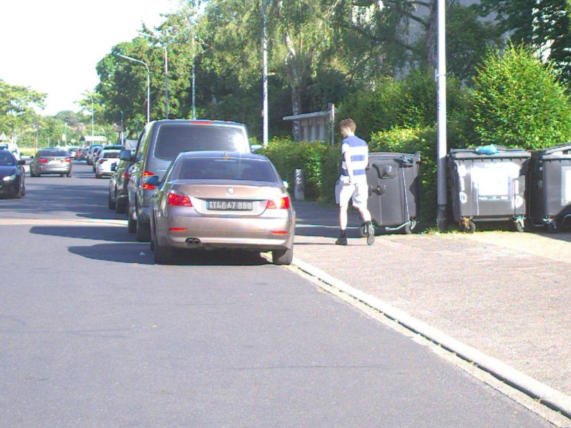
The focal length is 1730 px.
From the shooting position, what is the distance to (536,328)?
14.7 m

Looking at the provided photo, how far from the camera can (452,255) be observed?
23.0 meters

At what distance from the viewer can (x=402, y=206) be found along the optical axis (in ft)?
90.3

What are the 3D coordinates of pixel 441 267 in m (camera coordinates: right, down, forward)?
(1.93, 0.66, 21.39)

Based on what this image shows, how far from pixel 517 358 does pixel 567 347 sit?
729mm

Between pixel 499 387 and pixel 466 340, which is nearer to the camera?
pixel 499 387

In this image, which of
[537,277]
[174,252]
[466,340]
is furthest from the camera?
[174,252]

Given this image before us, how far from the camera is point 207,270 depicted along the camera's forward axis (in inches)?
860

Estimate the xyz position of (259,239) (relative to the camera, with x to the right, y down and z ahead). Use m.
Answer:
(-0.33, 0.31, 21.71)

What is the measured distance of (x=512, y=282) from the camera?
62.7ft

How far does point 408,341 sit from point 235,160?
914cm

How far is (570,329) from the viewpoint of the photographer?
1458 cm

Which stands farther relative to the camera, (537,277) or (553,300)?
(537,277)

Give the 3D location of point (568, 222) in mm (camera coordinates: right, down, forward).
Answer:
(4373, 133, 26649)

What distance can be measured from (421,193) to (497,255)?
4.82 meters

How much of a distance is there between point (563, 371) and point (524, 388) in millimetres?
856

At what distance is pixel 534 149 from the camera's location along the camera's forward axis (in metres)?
27.4

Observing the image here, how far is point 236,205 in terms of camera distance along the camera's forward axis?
71.5 feet

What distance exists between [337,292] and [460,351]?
569 centimetres

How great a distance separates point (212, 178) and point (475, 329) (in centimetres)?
811

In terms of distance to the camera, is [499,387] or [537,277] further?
[537,277]

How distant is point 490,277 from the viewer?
64.4 feet

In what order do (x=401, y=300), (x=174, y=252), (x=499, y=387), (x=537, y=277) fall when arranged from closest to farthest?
(x=499, y=387) → (x=401, y=300) → (x=537, y=277) → (x=174, y=252)
